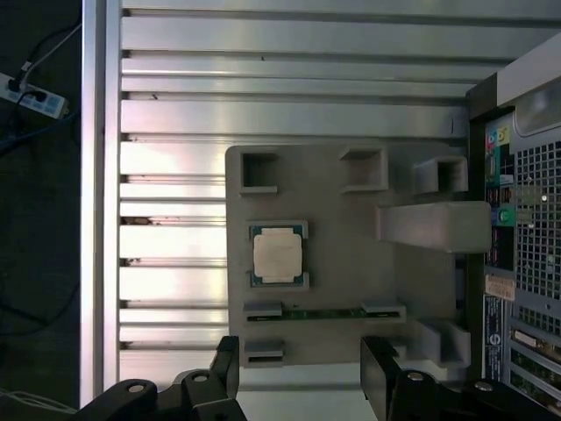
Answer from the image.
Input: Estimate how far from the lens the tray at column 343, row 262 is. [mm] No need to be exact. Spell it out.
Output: three hundred twenty-six millimetres
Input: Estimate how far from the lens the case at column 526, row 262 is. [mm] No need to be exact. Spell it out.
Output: two hundred seventy-two millimetres
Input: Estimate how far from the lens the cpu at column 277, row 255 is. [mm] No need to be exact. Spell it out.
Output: three hundred ten millimetres
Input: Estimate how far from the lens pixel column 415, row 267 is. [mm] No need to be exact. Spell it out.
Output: three hundred twenty-nine millimetres
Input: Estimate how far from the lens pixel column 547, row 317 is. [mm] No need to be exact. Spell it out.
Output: two hundred forty-six millimetres
